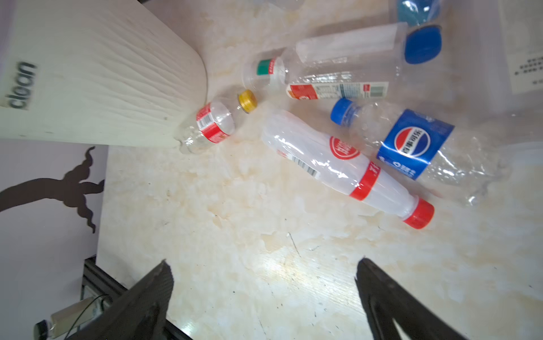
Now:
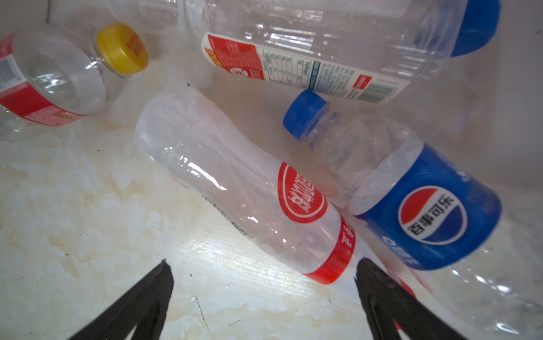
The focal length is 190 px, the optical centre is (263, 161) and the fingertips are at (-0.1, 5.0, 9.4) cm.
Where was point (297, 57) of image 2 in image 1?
[331, 84]
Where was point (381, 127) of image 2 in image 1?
[381, 106]
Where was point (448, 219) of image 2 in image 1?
[420, 141]
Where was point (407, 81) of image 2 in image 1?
[387, 82]
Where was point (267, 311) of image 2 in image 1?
[336, 238]
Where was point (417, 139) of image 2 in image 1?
[400, 107]
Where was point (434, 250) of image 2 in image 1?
[417, 159]
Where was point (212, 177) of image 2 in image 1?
[297, 148]
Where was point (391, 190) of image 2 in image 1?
[389, 134]
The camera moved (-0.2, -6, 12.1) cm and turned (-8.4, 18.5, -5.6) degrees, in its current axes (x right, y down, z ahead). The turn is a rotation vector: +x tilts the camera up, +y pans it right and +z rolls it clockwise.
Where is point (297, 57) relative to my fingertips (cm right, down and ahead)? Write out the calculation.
Match in image 1: (331, 84)
Lens distortion: small, but non-square pixels can throw off triangulation
Depth ≈ 10.5 cm
Right of the camera ≈ 1.9 cm
Down from the camera ≈ -5.4 cm
Offset = (right, down, depth) − fingertips = (1.9, -5.4, 10.5) − (-0.1, 5.0, 9.4) = (2.0, -10.4, 1.1) cm
Would the fingertips close on that exact spot? no
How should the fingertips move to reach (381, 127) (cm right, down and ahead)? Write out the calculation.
Match in image 1: (381, 106)
Lens distortion: small
Corrected for the turn = (381, 106) rotated by (8.4, -18.5, 5.6) degrees = (317, 92)
Parallax in x = 317 − 381 = -64 px
Pixels from centre = 317 − 263 = 54 px
Depth = (focal length × move right − pixels from centre × move ahead) ÷ parallax = (190 × (-0.2) − 54 × 12.1) ÷ (-64) = (-38 − 653.4) ÷ (-64) = -691.4 ÷ (-64) = 10.8 cm
Right of the camera = (x − centre x) × depth ÷ focal length = (381 − 263) × 10.8 ÷ 190 = 6.7 cm
Down from the camera = (y − centre y) × depth ÷ focal length = (127 − 161) × 10.8 ÷ 190 = -1.9 cm
Offset = (right, down, depth) − fingertips = (6.7, -1.9, 10.8) − (-0.1, 5.0, 9.4) = (6.8, -6.9, 1.4) cm
Would the fingertips close on that exact spot? no
